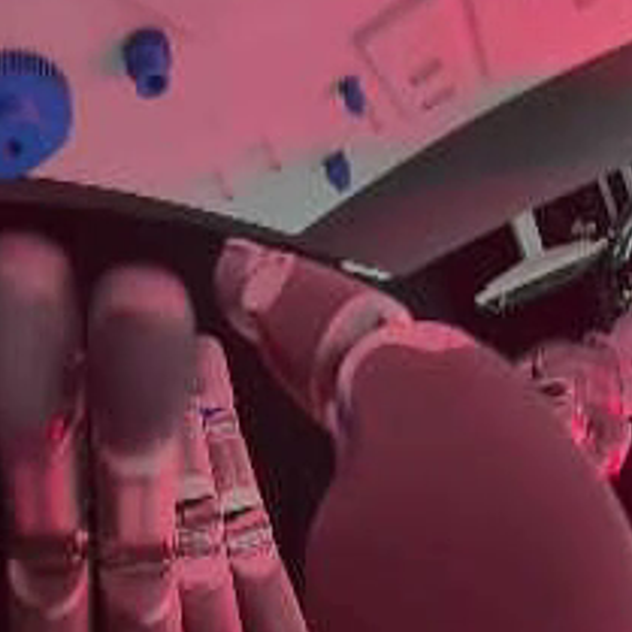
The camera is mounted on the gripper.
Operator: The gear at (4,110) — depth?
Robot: 13.9 cm
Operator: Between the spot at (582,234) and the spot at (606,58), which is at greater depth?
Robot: the spot at (582,234)
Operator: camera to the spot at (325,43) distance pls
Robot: 21.8 cm
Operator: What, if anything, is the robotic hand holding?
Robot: Nothing; it appears to be empty.
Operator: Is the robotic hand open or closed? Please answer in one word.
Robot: Open
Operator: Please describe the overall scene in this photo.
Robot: A robotic hand with jointed fingers and a thick thumb extends across the lower part of the view. Beyond it is a pale surface bearing several blue parts, with a dark area and some indistinct background items at the right. The whole scene has a strong pink tint.
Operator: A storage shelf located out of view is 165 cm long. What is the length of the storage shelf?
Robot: The storage shelf is 165 cm long.
